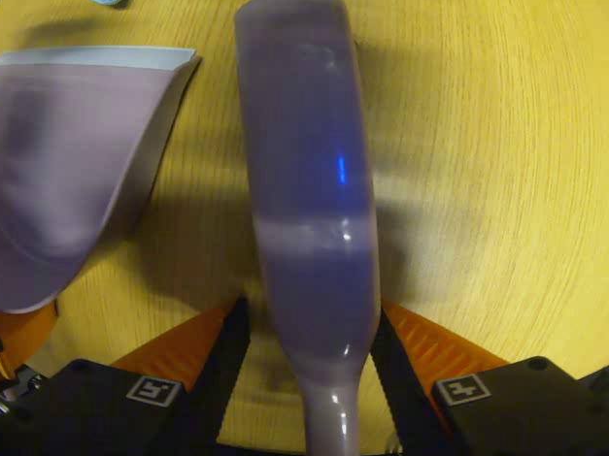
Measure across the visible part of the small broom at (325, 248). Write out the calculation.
Actual span ≈ 4.0 cm
Edge pixels: (258, 257), (376, 242)
Span in the image = sqrt((376 - 258)^2 + (257 - 242)^2) = 119 px
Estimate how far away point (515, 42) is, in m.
0.119
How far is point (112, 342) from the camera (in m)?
0.144
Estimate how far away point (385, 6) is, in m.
0.122
